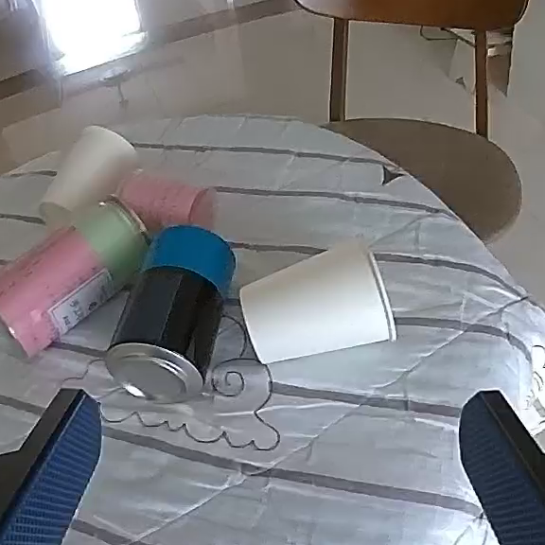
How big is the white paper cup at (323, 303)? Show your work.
Actual size ≈ 8.6 cm
Endpoints: (247, 327), (383, 286)
Size in the image = √((383 - 247)² + (327 - 286)²) = 142 px
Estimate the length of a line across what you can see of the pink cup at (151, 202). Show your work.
Actual size ≈ 8.1 cm
Endpoints: (117, 193), (213, 219)
Size in the image = √((213 - 117)² + (219 - 193)²) = 99 px
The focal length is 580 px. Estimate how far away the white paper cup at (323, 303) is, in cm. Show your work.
Distance = focal length · actual size / size in the image = 580 · 8.6 / 142 = 35.1 cm
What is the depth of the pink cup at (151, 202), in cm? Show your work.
Distance = focal length · actual size / size in the image = 580 · 8.1 / 99 = 47.5 cm
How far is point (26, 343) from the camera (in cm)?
38.3
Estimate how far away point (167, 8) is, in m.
3.203
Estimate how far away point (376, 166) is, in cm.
53.4
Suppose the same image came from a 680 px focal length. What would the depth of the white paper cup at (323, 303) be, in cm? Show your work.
Distance = focal length · actual size / size in the image = 680 · 8.6 / 142 = 41.2 cm
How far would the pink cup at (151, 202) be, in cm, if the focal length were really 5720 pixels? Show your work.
Distance = focal length · actual size / size in the image = 5720 · 8.1 / 99 = 468.0 cm
